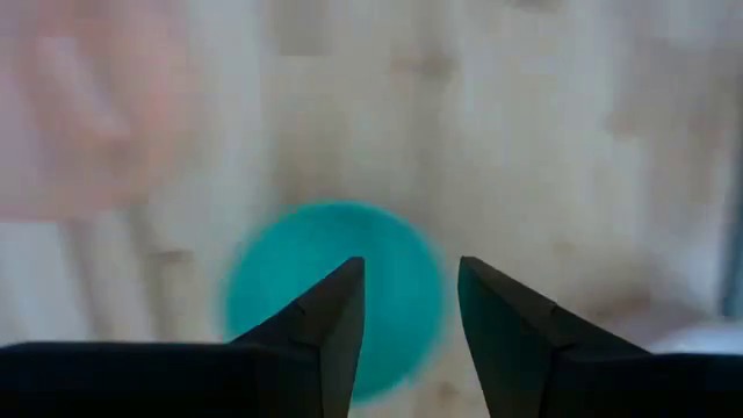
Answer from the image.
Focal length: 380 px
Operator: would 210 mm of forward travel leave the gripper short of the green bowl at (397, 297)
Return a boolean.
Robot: false
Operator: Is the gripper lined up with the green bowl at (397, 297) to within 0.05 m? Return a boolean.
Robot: false
